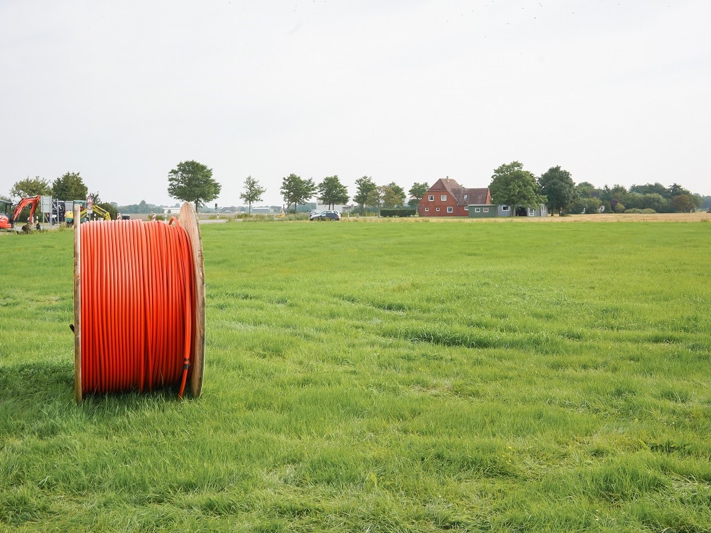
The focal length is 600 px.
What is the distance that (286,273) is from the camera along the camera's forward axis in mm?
17367

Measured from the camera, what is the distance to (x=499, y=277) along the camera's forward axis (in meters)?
15.2

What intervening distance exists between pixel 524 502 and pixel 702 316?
25.1 ft

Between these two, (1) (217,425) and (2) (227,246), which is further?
(2) (227,246)

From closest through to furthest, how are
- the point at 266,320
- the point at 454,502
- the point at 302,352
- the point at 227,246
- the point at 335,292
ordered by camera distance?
the point at 454,502 < the point at 302,352 < the point at 266,320 < the point at 335,292 < the point at 227,246

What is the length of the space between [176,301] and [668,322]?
789 centimetres

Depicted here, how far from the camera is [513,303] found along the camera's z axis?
11.4 meters

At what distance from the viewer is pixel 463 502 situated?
13.1 ft

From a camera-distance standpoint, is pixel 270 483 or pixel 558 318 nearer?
pixel 270 483

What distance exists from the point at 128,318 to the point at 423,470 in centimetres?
315

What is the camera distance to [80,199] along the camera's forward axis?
215 ft

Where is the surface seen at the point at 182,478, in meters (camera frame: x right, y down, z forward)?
(-1.24, 1.52, 4.32)

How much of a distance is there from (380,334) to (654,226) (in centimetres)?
4004

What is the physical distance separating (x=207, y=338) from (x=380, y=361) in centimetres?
264

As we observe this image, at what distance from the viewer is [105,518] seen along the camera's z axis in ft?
12.7

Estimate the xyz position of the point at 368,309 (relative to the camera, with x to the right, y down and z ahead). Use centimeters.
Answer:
(25, 80, 1105)

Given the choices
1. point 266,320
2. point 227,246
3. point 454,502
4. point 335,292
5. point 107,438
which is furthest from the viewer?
point 227,246

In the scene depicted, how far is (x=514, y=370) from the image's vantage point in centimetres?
720

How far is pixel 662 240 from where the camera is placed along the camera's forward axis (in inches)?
1109

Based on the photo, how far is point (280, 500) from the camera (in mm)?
3998

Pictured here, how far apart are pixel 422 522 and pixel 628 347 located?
5513 mm

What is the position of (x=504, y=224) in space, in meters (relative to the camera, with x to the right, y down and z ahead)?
(12.44, -3.52, 49.47)

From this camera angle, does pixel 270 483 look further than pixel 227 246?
No
